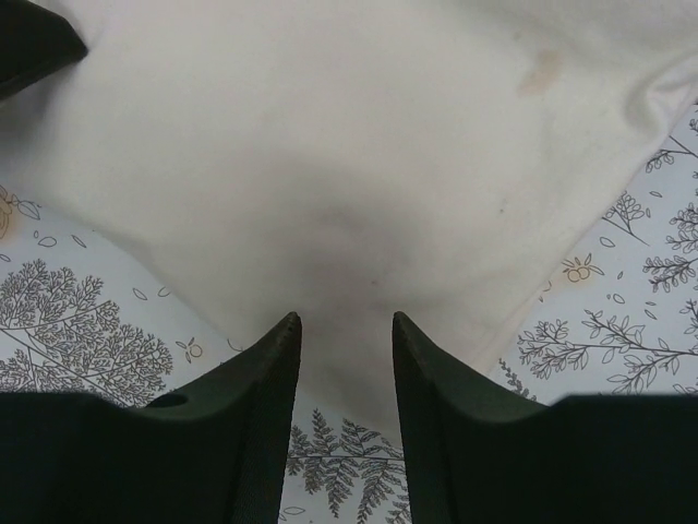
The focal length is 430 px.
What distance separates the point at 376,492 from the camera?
0.184 m

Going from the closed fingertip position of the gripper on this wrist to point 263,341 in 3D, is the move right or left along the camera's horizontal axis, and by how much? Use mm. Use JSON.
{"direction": "left", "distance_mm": 22}

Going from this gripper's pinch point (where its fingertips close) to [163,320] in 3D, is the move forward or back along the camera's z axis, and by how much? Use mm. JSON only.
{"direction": "forward", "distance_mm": 40}

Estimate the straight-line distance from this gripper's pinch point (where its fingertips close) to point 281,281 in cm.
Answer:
3.0

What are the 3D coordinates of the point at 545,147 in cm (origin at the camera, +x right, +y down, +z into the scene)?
(7.0, -4.2, 15.1)

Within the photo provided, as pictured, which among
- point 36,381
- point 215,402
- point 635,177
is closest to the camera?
point 215,402

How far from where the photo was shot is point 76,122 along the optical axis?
14.8 cm

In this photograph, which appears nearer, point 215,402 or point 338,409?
point 215,402

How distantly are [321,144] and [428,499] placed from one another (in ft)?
0.386

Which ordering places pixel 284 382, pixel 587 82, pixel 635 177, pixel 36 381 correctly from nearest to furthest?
1. pixel 284 382
2. pixel 587 82
3. pixel 635 177
4. pixel 36 381

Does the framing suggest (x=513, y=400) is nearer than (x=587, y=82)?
Yes

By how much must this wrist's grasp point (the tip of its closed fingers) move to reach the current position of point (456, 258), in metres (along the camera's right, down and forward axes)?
(0.040, -0.022, 0.005)

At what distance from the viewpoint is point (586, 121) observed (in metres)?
0.152

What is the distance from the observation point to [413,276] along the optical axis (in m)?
0.157

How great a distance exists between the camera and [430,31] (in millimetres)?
151

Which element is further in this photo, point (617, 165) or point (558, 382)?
point (558, 382)

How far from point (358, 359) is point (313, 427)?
39 mm

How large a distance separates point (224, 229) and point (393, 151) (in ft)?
0.222

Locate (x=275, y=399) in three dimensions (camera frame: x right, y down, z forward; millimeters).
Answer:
(-17, 30, 97)

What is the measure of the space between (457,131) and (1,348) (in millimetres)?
221

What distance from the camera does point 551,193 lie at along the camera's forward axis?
0.152 m

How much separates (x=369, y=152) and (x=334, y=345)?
7.6cm

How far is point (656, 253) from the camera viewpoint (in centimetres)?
17.3

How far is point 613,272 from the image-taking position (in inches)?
6.85

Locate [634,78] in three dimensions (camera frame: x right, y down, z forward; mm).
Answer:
(104, -69, 154)

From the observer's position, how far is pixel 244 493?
7.1 cm

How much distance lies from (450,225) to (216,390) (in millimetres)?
103
